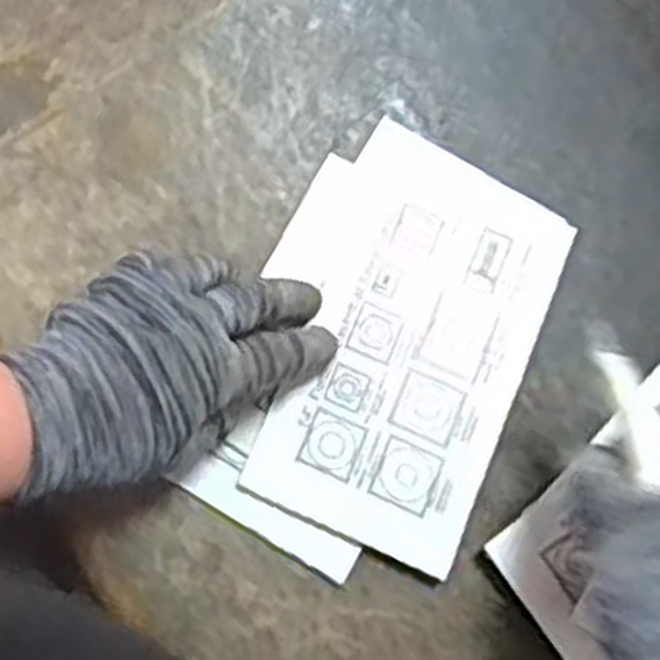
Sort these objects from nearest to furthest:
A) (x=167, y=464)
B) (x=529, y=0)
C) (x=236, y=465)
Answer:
(x=167, y=464) < (x=236, y=465) < (x=529, y=0)

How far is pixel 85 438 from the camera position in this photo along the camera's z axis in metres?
0.399

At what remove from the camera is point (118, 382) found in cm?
40.3

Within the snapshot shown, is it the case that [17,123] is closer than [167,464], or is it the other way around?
[167,464]

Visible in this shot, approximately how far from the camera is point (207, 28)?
51.1 centimetres

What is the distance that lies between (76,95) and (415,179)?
0.538 feet

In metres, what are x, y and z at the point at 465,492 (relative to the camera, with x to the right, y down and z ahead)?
(0.057, 0.068, 0.486)

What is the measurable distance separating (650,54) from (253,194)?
204 mm

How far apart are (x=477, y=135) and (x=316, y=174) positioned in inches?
3.12

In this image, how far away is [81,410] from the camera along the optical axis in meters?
0.399

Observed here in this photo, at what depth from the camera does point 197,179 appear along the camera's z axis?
0.503m

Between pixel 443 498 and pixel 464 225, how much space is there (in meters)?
0.120

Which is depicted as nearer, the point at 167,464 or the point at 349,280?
the point at 167,464

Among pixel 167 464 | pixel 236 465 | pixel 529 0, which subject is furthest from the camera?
pixel 529 0

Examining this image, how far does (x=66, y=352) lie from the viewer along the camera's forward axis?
413 mm

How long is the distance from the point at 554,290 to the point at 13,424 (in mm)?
247

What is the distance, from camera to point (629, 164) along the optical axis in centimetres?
52.4

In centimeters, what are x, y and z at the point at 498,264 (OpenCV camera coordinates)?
(7.5, -3.0, 50.1)

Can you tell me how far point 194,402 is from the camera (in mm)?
417

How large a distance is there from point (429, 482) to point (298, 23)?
220mm

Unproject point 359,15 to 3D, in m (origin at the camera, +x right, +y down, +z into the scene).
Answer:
(0.015, -0.151, 0.517)

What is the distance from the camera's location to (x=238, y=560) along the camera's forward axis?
48.3cm

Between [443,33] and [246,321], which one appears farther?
[443,33]
